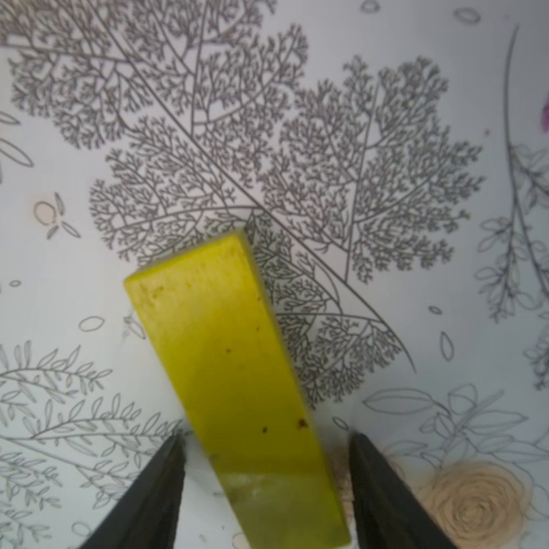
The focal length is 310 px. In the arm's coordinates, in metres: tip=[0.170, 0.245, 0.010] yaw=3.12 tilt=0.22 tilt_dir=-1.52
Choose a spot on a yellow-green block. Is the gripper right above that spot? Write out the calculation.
Yellow-green block: at (236, 380)
Spot straight below the gripper: (264, 452)
Gap right in the image ≈ -0.007 m
Gap up in the image ≈ 0.032 m
Image right, in the arm's axes = (cos(yaw), sin(yaw)) = (cos(3.12), sin(3.12)) = (-1.000, 0.022)
Image up, in the arm's axes = (-sin(yaw), cos(yaw)) = (-0.022, -1.000)
Move = gap right × image right + gap up × image up = -0.007 × (-1.000, 0.022) + 0.032 × (-0.022, -1.000) = (0.006, -0.032) m
Target = tip + move = (0.170, 0.245) + (0.006, -0.032) = (0.176, 0.213) m
Length of the move = √(0.006² + (-0.032)²) = 0.033 m
Lined up (within 0.02 m)? 0.033 ≥ 0.02, so no
